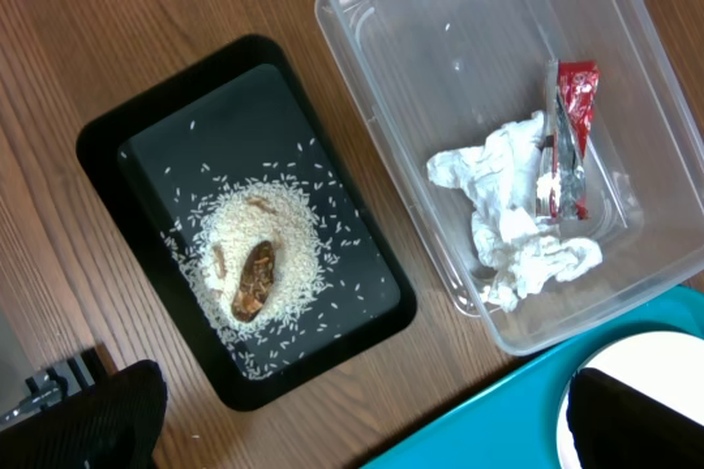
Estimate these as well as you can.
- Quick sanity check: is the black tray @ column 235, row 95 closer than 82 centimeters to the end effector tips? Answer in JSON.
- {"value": true}
